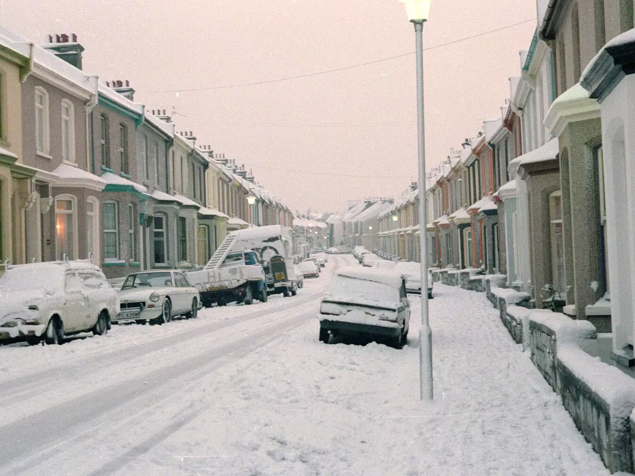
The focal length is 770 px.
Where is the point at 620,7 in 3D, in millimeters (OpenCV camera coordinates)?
(4079, -3111, 10426)

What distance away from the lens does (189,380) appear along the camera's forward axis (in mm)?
10980

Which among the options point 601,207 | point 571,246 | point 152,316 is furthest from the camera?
point 152,316

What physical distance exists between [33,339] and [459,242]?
110ft

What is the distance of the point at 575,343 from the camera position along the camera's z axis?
30.0 feet

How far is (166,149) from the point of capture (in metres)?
36.8

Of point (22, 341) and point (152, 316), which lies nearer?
point (22, 341)

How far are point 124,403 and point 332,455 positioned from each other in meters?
3.36

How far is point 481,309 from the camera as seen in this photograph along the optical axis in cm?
2480

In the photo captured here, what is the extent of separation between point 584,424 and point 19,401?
6.51 meters

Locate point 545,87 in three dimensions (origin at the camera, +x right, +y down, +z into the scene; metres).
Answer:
(5.94, -3.93, 20.10)

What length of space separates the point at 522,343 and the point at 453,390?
486 centimetres

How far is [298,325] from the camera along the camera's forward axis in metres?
19.5

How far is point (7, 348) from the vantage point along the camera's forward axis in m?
15.0

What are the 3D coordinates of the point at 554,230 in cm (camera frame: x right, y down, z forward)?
(544, -18, 1772)

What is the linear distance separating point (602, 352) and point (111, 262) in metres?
19.6

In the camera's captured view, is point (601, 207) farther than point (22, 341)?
No

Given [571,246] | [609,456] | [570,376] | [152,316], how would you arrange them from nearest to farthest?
1. [609,456]
2. [570,376]
3. [571,246]
4. [152,316]

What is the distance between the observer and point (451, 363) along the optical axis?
12.9 meters

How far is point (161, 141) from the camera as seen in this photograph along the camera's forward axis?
118 ft

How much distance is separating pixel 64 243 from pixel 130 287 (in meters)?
3.88

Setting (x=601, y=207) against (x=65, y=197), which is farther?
(x=65, y=197)

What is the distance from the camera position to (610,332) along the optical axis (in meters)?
11.8
